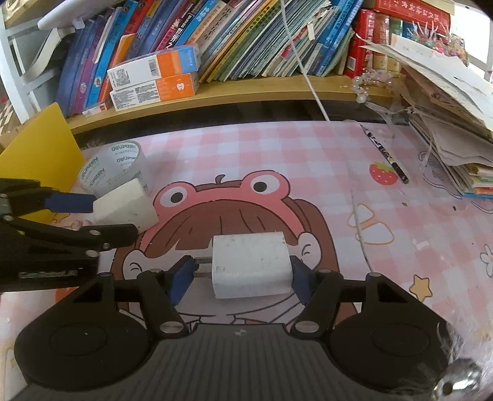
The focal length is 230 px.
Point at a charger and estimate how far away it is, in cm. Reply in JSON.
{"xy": [251, 265], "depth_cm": 13.1}
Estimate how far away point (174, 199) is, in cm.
23.4
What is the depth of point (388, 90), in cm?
29.5
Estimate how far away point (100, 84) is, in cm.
34.1
